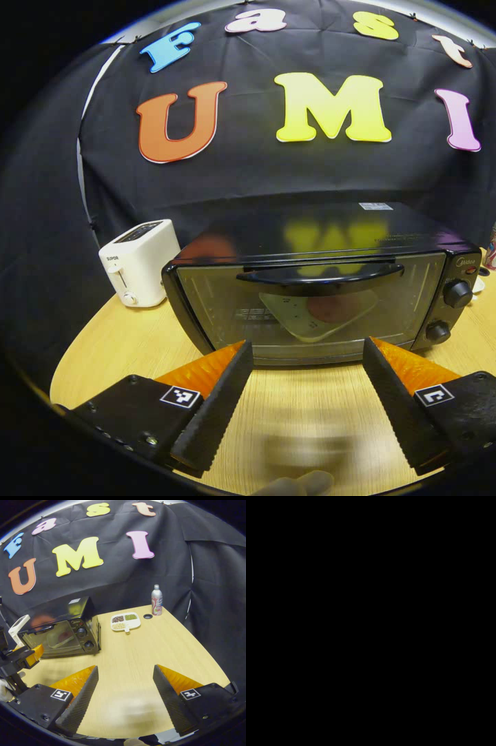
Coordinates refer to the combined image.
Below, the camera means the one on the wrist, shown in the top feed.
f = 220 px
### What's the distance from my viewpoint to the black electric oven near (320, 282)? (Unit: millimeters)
140 mm

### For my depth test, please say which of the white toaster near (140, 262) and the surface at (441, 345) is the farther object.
the white toaster near (140, 262)

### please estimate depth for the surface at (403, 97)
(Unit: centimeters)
38.8 cm

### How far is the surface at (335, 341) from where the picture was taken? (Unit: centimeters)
20.1 cm

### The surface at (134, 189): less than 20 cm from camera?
no

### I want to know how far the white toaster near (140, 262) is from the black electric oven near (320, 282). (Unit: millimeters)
348 mm

